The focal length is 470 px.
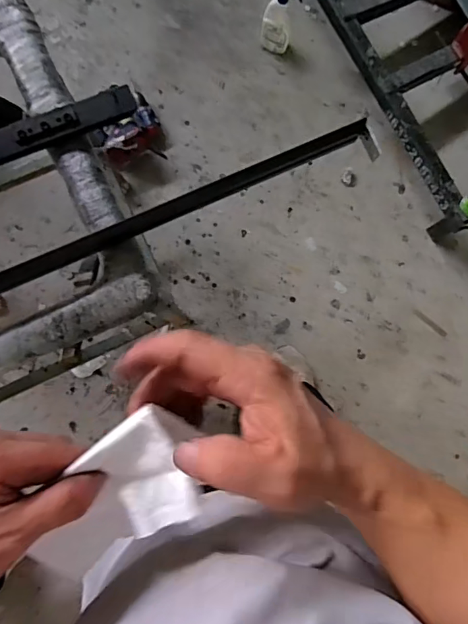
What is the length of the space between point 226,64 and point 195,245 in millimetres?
649

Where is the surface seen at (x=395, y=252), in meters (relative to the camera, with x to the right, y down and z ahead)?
(0.520, -0.193, 1.462)

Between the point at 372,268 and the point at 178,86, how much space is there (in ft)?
2.790

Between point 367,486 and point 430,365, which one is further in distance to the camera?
point 430,365

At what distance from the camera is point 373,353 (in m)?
1.443

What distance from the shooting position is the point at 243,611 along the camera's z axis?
0.273 m

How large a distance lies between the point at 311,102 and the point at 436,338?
2.893 feet

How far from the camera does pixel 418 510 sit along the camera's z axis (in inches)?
10.92

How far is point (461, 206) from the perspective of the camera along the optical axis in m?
1.298

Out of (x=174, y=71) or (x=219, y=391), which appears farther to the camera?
(x=174, y=71)

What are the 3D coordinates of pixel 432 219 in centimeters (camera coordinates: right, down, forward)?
(65.3, -30.5, 148.7)

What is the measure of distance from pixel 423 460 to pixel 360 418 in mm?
238

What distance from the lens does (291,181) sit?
1.482 m

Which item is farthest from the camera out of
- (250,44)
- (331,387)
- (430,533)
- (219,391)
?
(250,44)

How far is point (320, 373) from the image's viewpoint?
141.8cm

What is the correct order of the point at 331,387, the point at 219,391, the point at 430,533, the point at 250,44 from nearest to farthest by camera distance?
the point at 219,391, the point at 430,533, the point at 331,387, the point at 250,44

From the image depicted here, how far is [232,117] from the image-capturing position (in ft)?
5.001

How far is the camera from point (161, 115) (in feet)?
4.914

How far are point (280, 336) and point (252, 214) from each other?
39.6 cm

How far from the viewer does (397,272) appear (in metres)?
1.461

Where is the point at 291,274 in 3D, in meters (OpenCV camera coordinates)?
(0.183, -0.119, 1.472)

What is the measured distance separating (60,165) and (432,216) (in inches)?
47.45
